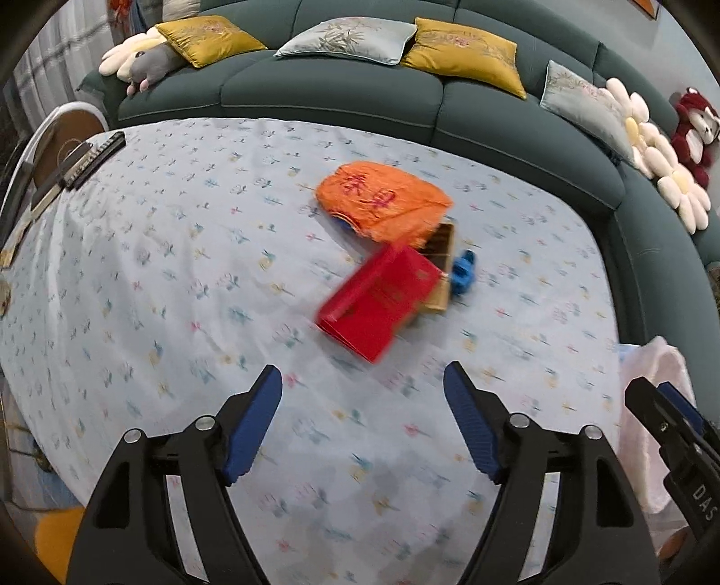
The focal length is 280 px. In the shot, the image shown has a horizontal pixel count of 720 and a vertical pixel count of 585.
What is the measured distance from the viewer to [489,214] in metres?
0.30

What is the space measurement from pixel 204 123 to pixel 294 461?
0.54m

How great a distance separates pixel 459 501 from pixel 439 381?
0.10 meters

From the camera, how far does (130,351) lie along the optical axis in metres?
0.19

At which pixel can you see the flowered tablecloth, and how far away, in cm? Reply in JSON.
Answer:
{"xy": [181, 279], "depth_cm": 23.0}

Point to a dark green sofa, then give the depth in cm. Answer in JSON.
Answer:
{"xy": [361, 102], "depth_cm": 64.2}

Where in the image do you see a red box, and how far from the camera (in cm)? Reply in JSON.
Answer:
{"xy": [375, 301], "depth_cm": 19.9}

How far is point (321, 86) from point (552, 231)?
2.330ft

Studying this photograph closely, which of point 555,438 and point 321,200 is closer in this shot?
point 555,438

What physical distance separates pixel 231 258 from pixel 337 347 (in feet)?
0.44

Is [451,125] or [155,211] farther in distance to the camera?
[451,125]

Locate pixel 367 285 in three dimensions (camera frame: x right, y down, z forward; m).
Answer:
(0.005, -0.005, 0.199)

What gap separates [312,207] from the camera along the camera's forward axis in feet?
0.93

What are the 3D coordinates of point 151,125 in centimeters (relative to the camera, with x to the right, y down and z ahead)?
(-45.8, -36.4, 39.0)

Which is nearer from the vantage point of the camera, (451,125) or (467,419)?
(467,419)

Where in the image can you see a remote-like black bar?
[92, 157]

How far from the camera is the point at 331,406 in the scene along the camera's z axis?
0.19m

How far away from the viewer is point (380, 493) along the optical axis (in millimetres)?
162

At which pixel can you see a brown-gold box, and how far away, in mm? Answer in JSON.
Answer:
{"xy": [444, 252], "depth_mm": 231}

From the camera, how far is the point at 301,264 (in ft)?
0.81

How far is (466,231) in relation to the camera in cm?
28.6

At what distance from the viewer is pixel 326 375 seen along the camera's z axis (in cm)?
20.4

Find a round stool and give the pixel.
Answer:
[57,135]
